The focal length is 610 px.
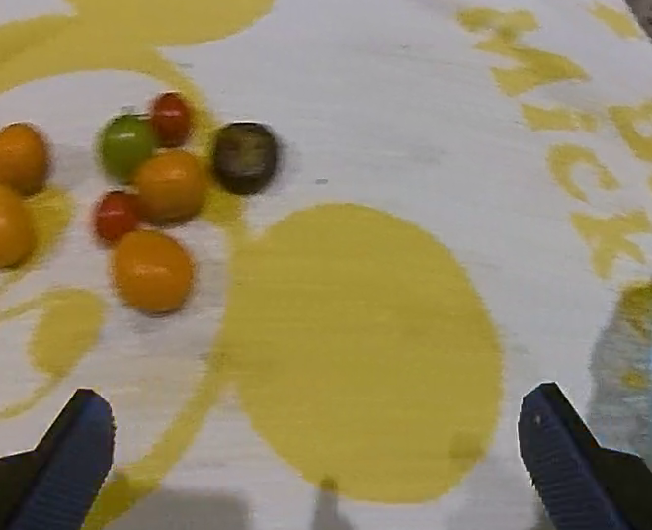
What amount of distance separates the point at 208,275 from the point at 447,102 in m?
0.184

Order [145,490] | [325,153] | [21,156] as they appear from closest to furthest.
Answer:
1. [145,490]
2. [21,156]
3. [325,153]

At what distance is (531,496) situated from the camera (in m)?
0.266

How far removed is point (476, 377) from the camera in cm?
29.1

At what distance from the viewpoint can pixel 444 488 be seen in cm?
26.6

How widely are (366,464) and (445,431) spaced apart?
0.041 metres

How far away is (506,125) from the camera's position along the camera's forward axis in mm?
364

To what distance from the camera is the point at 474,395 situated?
287mm

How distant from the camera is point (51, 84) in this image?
0.336 meters

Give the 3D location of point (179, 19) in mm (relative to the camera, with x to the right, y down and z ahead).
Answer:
(-98, -164, 375)

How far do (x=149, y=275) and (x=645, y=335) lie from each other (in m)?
0.265

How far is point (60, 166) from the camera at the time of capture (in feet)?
1.034

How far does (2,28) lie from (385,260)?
0.980 feet

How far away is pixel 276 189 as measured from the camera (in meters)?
0.328

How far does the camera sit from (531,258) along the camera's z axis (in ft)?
1.063

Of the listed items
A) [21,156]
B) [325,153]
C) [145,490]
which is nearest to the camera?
[145,490]

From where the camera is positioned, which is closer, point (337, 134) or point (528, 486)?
point (528, 486)

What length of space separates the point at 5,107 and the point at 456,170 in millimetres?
276

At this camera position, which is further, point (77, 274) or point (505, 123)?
point (505, 123)

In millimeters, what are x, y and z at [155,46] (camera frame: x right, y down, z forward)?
(-109, -139, 361)

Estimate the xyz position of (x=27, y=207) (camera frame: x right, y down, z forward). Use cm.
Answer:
(-15.2, -2.8, 28.1)

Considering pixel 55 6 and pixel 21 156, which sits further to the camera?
pixel 55 6

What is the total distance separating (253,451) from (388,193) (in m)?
0.157
